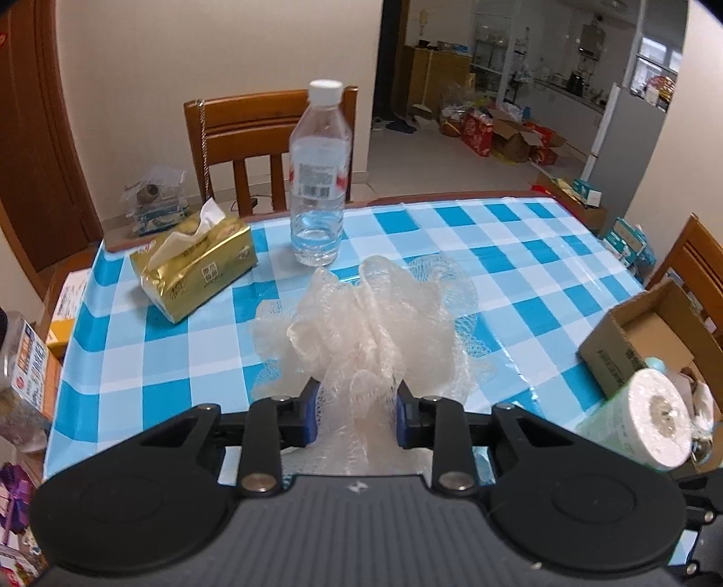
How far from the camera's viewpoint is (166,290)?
1.011ft

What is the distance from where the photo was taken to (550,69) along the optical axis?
3.21 metres

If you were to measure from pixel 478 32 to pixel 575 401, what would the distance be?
429.0cm

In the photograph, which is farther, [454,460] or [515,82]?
[515,82]

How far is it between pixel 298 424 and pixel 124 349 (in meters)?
0.32

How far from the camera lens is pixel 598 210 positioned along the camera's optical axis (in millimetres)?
1471

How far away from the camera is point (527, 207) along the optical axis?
23.04 inches

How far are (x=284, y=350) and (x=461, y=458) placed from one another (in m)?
0.09

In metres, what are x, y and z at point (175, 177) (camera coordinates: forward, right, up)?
(1.523, -0.977, 0.667)

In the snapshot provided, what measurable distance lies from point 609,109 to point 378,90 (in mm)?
2563

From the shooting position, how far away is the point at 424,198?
55.4 cm

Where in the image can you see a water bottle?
(319, 181)

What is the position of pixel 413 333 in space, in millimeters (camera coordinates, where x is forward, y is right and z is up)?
(141, 23, -13)

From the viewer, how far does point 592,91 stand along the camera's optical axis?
2989mm

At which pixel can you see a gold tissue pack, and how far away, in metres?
(199, 267), 0.331 metres

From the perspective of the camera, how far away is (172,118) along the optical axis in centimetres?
139.1

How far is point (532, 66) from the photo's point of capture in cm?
315.3

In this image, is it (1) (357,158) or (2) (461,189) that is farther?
(2) (461,189)

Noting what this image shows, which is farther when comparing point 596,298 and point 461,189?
point 461,189

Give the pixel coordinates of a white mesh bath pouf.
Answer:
[362, 325]
